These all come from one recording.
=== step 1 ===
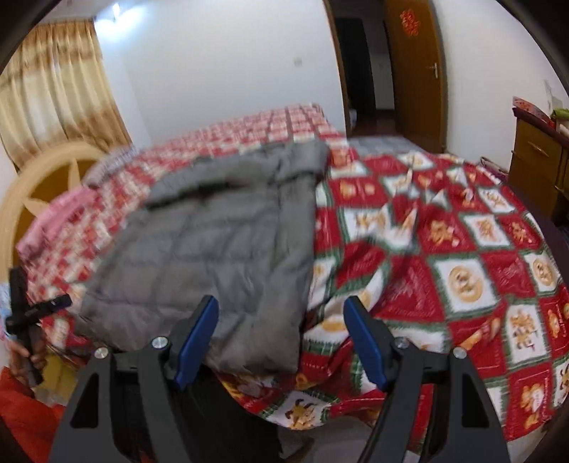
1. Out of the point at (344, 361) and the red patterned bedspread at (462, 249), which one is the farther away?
The red patterned bedspread at (462, 249)
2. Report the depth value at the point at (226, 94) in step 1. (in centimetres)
192.2 cm
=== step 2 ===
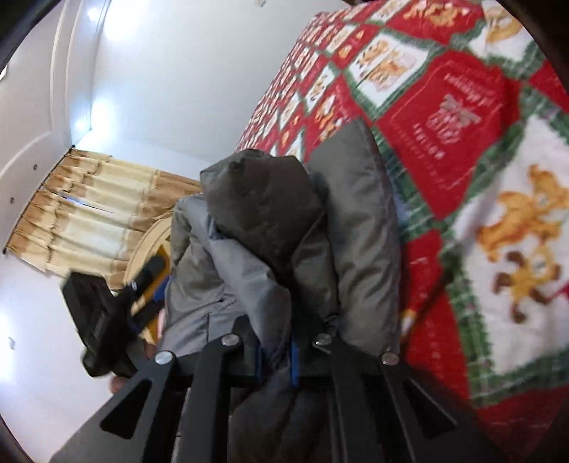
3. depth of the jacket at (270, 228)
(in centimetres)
10.6 cm
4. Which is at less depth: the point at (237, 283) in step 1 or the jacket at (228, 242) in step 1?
The point at (237, 283) in step 1
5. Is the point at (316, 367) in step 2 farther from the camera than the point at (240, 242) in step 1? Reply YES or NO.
NO
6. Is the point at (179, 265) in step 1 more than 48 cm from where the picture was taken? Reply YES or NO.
NO
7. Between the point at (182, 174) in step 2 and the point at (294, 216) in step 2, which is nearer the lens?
The point at (294, 216) in step 2
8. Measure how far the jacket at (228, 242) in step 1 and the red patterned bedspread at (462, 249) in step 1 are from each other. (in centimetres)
31.0 cm
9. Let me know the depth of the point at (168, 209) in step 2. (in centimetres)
191.5 cm
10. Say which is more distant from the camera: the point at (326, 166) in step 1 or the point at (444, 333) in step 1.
The point at (326, 166) in step 1
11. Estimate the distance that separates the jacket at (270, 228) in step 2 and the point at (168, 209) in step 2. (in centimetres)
212.5 cm
